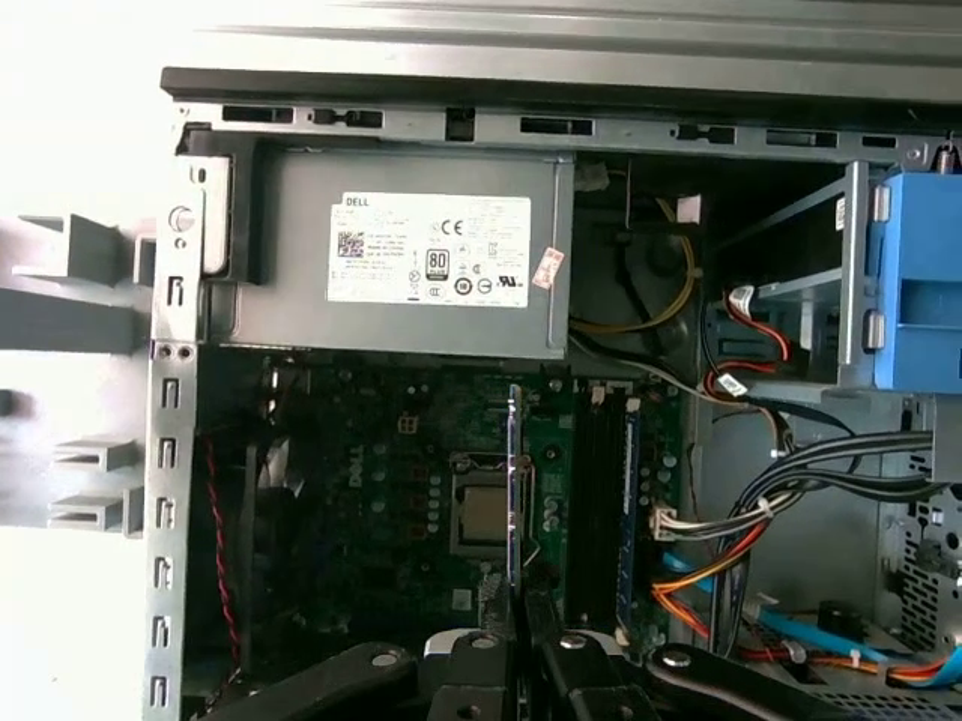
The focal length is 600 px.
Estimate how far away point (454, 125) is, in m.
0.221
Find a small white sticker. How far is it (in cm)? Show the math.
Pixel: (552, 259)
Edges: (540, 287), (556, 250)
Size in pixels = √((556 - 540)² + (287 - 250)²) = 40 px
True size ≈ 1.6 cm
Distance from the camera = focal length · true size / size in pixels = 600 · 1.6 / 40 = 24.0 cm
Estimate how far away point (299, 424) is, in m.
0.329
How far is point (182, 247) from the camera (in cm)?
21.8
